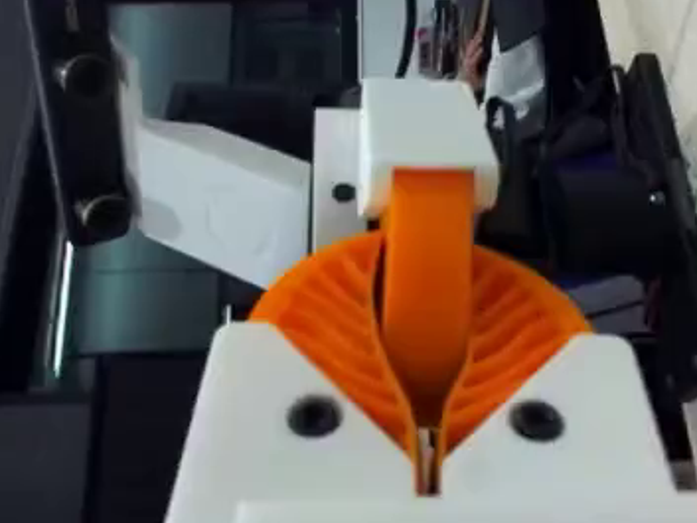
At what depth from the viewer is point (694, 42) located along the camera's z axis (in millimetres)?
365

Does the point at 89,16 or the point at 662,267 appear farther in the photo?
the point at 662,267

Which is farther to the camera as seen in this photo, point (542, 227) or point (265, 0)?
point (265, 0)

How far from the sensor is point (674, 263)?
0.377 m

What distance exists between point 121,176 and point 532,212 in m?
0.201

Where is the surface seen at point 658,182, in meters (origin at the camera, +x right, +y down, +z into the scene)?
(0.171, -0.044, 0.385)

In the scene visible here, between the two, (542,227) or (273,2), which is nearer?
(542,227)

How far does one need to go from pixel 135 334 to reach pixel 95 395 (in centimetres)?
173.8

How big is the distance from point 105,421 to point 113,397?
70 mm

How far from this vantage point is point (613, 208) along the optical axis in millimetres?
380

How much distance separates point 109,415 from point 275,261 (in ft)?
6.819

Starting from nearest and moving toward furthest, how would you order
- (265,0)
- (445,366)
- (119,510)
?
(445,366), (119,510), (265,0)

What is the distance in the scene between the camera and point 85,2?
0.267 m

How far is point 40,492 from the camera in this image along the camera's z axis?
2.392m

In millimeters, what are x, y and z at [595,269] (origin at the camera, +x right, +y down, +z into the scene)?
(135, 4, 387)

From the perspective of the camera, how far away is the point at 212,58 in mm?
3935

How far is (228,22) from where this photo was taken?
3972 mm

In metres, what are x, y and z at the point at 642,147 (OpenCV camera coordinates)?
(0.172, -0.067, 0.409)

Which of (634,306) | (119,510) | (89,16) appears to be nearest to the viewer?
(89,16)

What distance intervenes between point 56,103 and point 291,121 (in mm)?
94

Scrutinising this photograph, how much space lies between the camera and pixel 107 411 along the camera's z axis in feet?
7.221

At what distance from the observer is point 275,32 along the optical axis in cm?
395.1

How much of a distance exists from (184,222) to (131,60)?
6.6 centimetres
